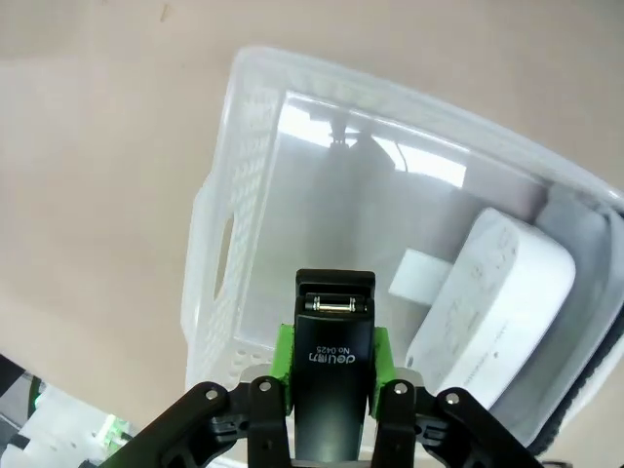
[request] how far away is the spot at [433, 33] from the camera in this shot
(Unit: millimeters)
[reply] 179 millimeters.
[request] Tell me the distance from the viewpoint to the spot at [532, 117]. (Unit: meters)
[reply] 0.185 meters.
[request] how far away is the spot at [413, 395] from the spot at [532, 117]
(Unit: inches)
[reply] 7.5 inches.
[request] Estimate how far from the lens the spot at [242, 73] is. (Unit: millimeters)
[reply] 204 millimeters.
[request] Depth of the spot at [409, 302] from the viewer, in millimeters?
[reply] 239 millimeters.
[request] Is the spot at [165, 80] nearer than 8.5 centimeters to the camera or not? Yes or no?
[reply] No.
